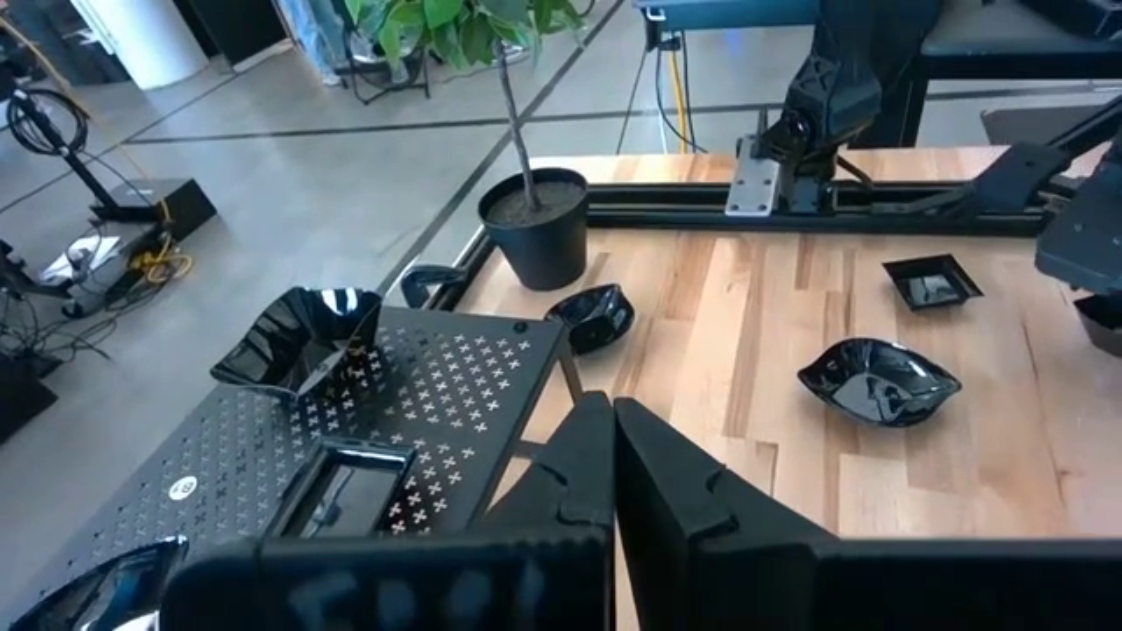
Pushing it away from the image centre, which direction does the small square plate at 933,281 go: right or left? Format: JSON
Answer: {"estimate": "right"}
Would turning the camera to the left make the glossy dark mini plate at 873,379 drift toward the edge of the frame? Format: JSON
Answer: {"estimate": "yes"}
